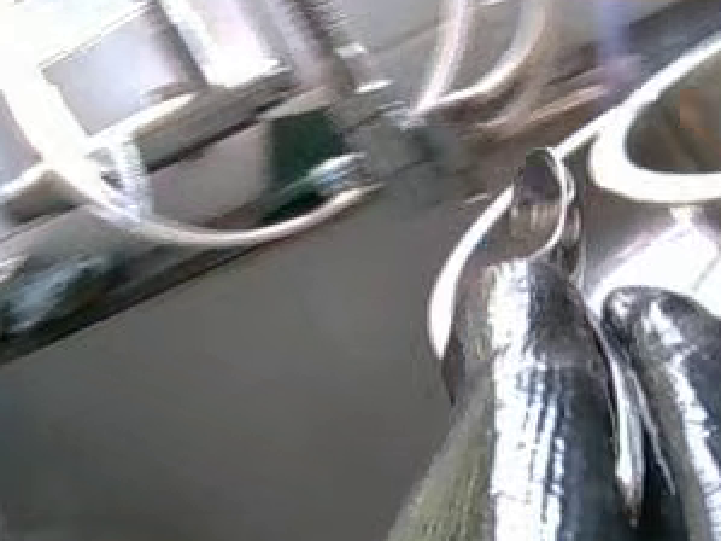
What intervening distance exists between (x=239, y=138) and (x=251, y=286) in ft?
0.285

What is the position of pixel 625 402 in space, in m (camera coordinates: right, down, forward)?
(0.022, 0.011, 0.075)

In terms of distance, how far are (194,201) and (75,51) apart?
0.355 feet

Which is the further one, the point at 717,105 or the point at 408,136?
the point at 408,136

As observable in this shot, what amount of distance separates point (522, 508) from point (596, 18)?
0.446 metres

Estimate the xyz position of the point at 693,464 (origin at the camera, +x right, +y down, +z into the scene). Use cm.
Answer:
(2.3, 1.4, 6.3)

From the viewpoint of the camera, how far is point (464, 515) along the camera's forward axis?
0.060 metres

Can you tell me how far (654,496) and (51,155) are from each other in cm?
51.3

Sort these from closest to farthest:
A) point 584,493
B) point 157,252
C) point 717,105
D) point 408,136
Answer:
point 584,493, point 717,105, point 408,136, point 157,252

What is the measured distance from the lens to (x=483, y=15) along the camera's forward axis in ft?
1.612

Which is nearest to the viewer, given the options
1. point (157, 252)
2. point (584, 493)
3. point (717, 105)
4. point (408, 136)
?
point (584, 493)

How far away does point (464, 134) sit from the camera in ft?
1.228

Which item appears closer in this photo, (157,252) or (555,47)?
(555,47)

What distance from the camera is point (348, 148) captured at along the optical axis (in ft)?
1.230

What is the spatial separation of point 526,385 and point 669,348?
0.014 metres

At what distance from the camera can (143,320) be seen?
56.6 cm

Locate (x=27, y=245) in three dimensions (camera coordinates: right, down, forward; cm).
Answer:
(-20.5, -1.5, 62.0)

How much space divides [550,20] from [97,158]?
0.287m

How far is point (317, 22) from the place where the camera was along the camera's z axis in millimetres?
366

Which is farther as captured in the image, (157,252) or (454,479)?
(157,252)

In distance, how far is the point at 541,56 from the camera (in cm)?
37.3

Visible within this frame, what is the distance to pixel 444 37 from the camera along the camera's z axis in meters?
0.520

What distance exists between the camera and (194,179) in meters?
0.568
